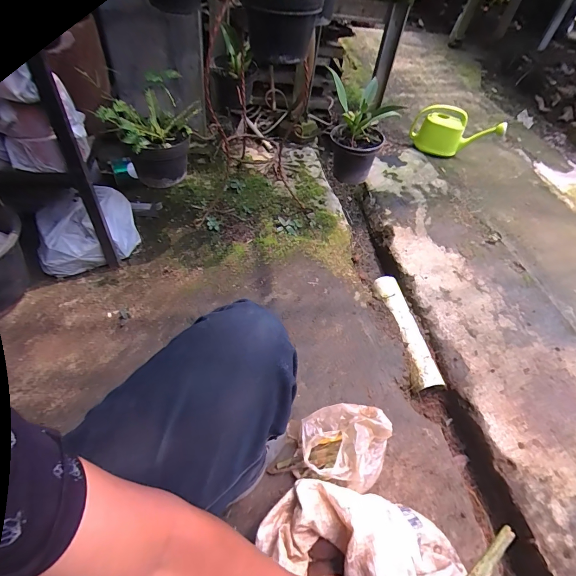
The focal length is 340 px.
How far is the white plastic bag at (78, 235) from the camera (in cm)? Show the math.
Opposite edges: (37, 251), (135, 222)
Physical size ≈ 28.5 cm
Size in the image = √((135 - 37)² + (251 - 222)²) = 102 px
Depth = focal length × physical size / size in the image = 340 × 28.5 / 102 = 95.0 cm
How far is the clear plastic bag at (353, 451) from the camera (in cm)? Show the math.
Opposite edges: (300, 435), (391, 435)
Physical size ≈ 19.5 cm
Size in the image = 391 - 300 = 91 px
Depth = focal length × physical size / size in the image = 340 × 19.5 / 91 = 72.9 cm
